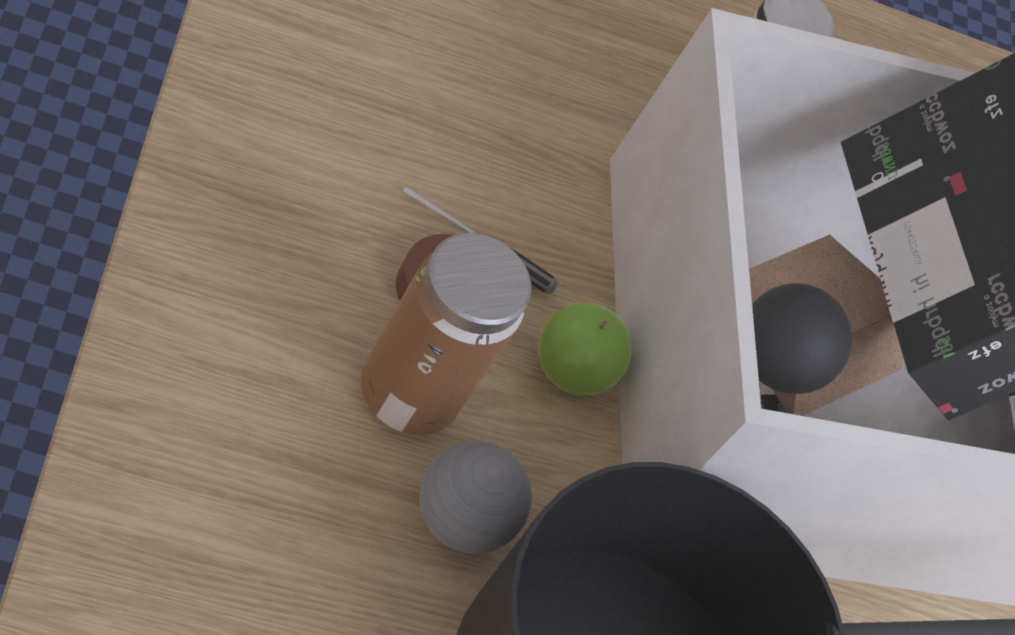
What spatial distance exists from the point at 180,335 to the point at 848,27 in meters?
0.632

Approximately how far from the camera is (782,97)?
125.4 cm

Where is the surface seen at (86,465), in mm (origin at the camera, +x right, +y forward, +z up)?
(-241, 1073, -85)

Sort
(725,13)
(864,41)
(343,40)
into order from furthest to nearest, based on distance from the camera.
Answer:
(864,41) > (343,40) > (725,13)

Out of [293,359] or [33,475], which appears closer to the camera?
[293,359]

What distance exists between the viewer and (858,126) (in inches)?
50.45

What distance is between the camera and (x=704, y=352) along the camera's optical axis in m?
1.106

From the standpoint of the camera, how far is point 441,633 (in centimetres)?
109.6

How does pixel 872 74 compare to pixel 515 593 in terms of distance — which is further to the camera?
pixel 872 74

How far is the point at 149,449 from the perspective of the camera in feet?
3.582

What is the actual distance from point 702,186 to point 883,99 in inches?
7.03

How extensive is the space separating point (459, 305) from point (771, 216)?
1.246ft

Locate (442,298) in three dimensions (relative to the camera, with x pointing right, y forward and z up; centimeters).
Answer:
(-3.6, 104.6, 1.0)

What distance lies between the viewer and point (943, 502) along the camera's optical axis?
3.673ft

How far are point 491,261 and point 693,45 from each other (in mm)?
240

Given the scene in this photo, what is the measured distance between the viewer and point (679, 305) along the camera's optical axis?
1157 millimetres

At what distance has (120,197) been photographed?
2050mm
